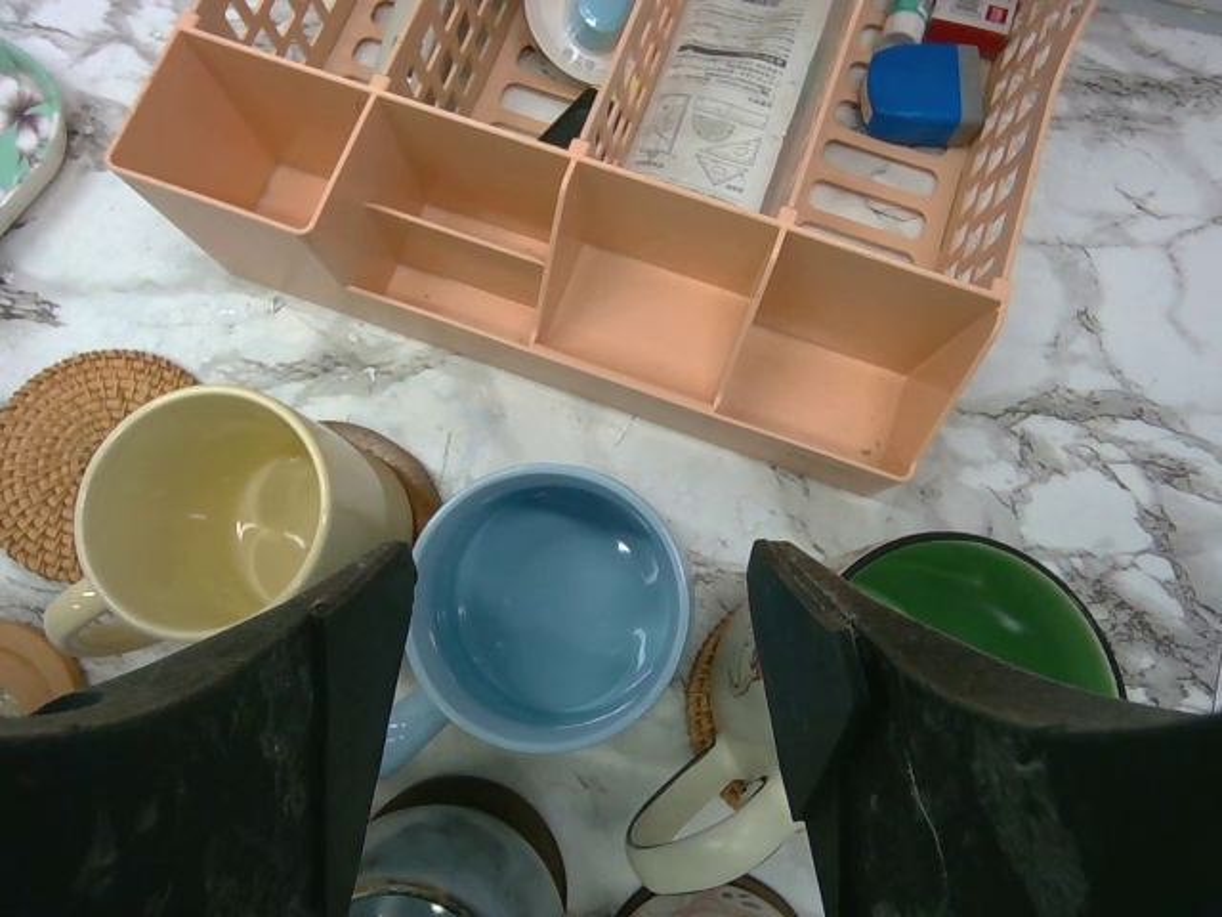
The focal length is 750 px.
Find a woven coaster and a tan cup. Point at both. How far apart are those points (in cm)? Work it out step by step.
Woven coaster: pixel (62, 415), depth: about 33.8 cm
Tan cup: pixel (218, 505), depth: about 30.4 cm
Gap across the image: about 9.8 cm
Depth gap = 33.8 - 30.4 = 3.4 cm
Straight-line distance = sqrt(gap across the image^2 + depth gap^2) = sqrt(9.8^2 + 3.4^2) = 10.4 cm
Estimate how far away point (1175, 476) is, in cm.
34.1
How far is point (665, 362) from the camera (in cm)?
32.4
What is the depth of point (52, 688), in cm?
31.4
